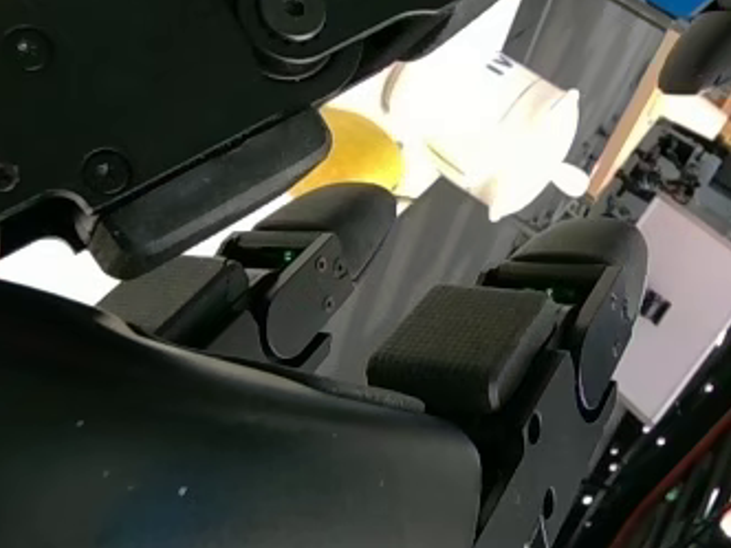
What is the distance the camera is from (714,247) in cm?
191.5

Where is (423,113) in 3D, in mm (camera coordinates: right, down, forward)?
(37, -100, 535)

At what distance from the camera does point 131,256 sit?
80 millimetres

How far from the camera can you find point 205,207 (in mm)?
82

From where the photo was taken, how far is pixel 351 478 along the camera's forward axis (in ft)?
0.251

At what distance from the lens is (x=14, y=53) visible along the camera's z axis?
0.074 m

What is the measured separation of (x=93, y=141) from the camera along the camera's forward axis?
0.076 metres

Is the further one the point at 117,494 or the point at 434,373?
the point at 434,373

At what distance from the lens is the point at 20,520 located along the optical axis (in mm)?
57

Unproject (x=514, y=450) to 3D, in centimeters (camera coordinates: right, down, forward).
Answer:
(1.8, 2.1, 10.3)

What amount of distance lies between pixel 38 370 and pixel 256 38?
3.7 centimetres

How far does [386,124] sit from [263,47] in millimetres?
475

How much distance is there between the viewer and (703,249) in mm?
1928

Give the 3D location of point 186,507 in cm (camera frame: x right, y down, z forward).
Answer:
(-1.2, 1.6, 6.4)

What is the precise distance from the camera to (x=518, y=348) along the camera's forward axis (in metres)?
0.107

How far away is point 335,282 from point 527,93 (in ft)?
1.372

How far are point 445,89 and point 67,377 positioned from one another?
49.3 cm

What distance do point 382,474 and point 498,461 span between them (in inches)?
1.10
